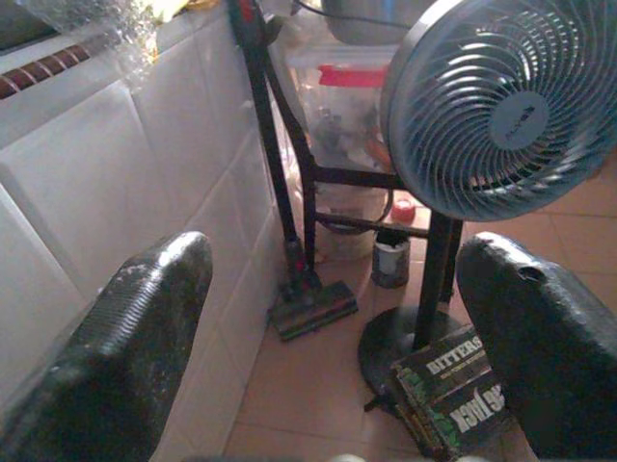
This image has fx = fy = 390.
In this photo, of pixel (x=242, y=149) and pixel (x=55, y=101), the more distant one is pixel (x=242, y=149).
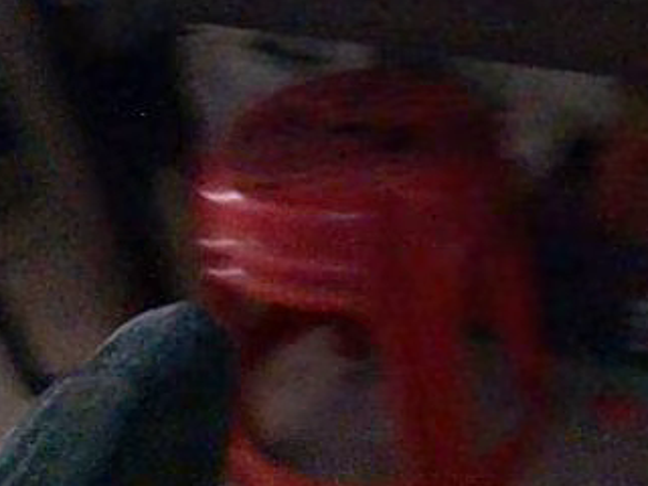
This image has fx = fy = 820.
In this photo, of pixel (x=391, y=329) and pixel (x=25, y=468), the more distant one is pixel (x=391, y=329).
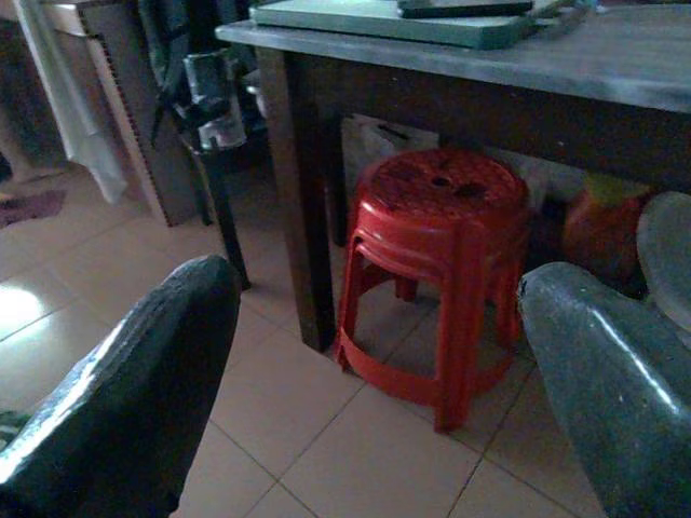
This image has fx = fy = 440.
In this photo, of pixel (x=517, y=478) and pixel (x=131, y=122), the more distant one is pixel (x=131, y=122).
